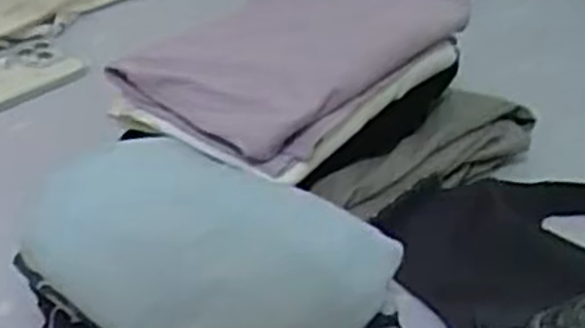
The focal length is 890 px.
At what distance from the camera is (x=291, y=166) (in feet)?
1.875

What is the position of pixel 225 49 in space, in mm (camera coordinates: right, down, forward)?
(-46, -80, 619)

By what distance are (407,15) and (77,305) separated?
30.7 cm

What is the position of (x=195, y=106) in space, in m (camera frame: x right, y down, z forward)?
(-0.065, -0.039, 0.593)

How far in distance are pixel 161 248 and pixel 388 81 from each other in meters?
0.213

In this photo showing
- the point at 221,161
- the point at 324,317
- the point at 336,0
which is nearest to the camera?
the point at 324,317

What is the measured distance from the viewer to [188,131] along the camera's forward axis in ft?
1.937

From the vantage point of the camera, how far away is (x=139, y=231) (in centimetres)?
52.0

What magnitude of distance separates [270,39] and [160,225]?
0.172 meters

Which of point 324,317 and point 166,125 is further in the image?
point 166,125

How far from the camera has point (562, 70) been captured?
86.6 centimetres

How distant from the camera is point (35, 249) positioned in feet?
1.849

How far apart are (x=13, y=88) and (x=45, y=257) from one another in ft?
0.907

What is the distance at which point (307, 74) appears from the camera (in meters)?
0.584

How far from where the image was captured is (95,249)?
1.741 feet

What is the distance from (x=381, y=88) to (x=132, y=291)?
23.1cm

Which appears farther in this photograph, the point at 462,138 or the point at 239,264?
the point at 462,138

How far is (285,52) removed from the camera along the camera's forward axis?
59.6 centimetres

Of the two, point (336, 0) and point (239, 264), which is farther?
point (336, 0)

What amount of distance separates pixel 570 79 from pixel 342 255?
0.444 m

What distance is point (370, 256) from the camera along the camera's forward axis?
0.496 meters

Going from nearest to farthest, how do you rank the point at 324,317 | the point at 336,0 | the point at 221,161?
the point at 324,317, the point at 221,161, the point at 336,0

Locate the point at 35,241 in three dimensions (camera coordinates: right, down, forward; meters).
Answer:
(-0.166, 0.050, 0.567)
